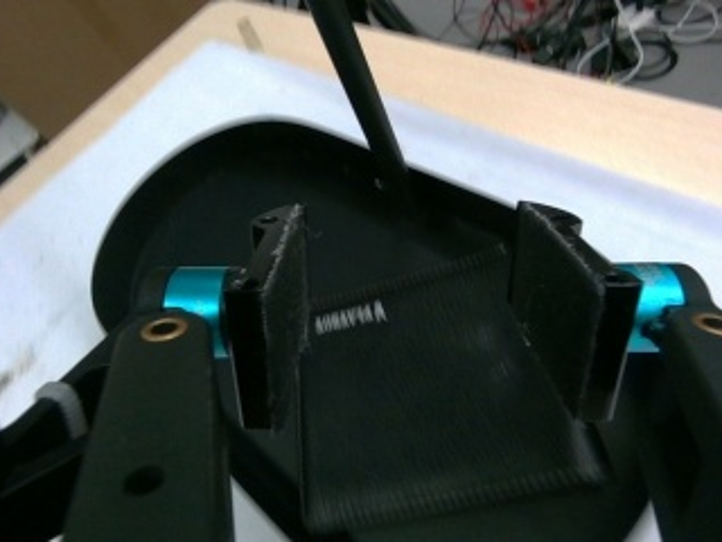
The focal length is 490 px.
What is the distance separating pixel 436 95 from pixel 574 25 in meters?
1.167

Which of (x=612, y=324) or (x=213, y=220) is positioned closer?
(x=612, y=324)

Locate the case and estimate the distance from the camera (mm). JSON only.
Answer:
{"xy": [436, 396], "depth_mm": 186}

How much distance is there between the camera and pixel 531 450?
165 millimetres

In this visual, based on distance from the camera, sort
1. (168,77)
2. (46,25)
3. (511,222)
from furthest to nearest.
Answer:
(46,25)
(168,77)
(511,222)

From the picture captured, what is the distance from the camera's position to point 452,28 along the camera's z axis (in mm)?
1428

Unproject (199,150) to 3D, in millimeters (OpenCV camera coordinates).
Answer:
(-100, -75, 306)

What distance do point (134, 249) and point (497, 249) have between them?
212 mm

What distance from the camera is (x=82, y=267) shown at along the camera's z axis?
1.058 feet

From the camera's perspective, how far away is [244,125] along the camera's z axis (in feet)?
0.962

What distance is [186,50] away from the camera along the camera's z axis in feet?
1.506

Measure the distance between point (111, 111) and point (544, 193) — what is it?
38.3cm

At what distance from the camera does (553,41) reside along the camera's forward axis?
4.105 ft

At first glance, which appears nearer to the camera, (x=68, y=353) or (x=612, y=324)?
(x=612, y=324)

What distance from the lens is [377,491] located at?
6.94 inches

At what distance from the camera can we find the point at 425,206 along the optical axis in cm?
24.0

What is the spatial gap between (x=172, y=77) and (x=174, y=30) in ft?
4.457

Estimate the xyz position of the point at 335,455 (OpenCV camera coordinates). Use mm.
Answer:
(-10, 71, 189)
